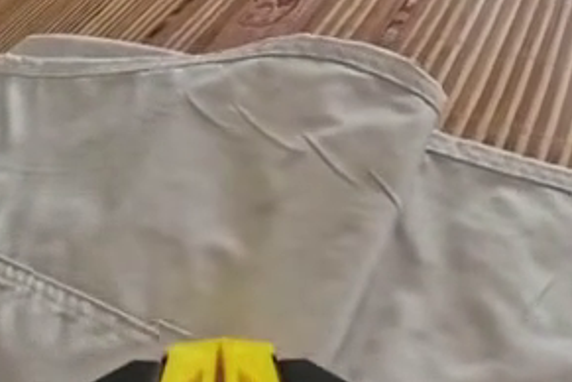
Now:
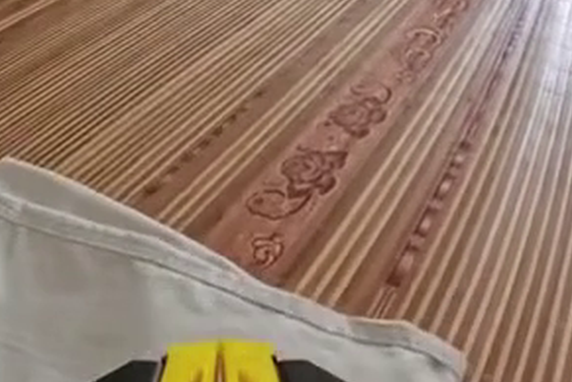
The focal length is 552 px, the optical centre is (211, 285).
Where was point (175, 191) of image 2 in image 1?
[178, 25]
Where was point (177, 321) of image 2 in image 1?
[162, 115]
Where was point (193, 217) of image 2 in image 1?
[193, 39]
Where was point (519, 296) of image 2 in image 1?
[516, 48]
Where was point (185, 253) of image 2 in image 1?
[173, 63]
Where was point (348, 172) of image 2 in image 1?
out of view
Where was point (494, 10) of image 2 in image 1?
out of view
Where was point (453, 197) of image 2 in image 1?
out of view
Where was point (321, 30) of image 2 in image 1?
out of view
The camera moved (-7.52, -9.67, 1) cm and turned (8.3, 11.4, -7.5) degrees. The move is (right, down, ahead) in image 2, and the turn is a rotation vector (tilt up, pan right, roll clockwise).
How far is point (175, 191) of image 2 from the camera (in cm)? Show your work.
Same point in image 1: (178, 25)
Lens distortion: too large to triangulate
Depth by eye ≈ 52.0 cm
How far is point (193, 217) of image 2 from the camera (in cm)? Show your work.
Same point in image 1: (193, 39)
Lens distortion: too large to triangulate
Depth by eye ≈ 48.9 cm
